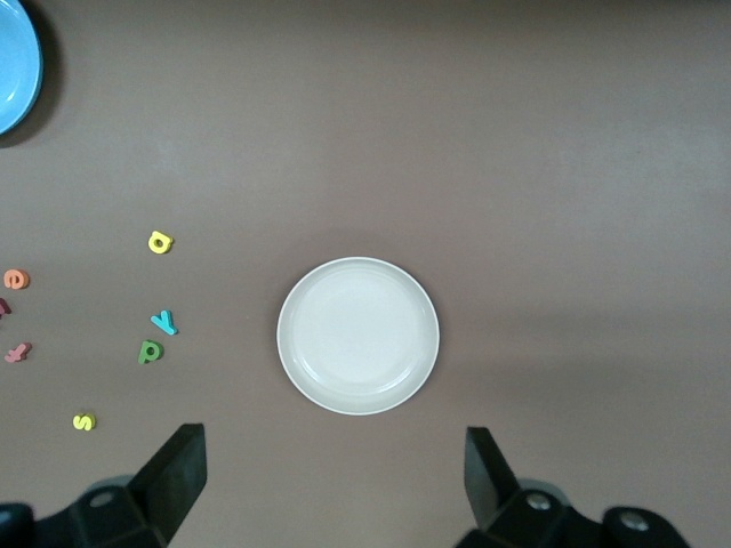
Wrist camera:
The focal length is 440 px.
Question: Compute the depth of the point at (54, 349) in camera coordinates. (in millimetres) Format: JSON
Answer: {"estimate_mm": 577}

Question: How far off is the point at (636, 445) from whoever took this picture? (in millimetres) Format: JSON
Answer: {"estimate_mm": 567}

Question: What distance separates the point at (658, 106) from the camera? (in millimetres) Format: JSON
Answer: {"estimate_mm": 519}

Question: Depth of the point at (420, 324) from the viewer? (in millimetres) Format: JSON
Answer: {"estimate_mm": 547}

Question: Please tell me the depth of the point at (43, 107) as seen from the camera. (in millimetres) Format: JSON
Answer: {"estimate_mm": 541}

